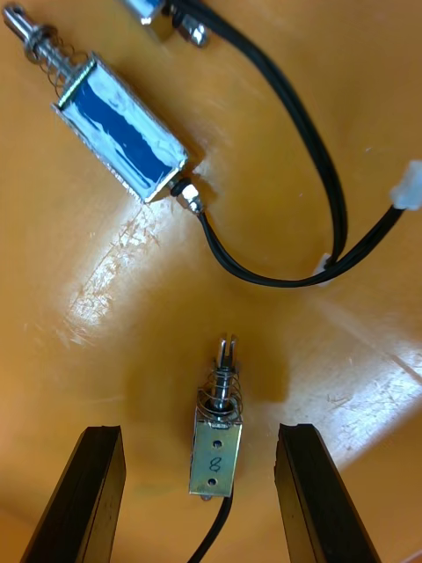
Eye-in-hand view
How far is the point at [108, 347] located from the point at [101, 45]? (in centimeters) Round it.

Approximately 8 centimeters

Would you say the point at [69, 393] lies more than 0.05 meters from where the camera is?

Yes

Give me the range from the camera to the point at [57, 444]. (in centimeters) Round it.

Approximately 13 centimeters

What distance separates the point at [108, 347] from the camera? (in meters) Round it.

Approximately 0.11 meters

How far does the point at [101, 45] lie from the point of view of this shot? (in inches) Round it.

Approximately 3 inches

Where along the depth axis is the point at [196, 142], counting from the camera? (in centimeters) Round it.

Approximately 9 centimeters

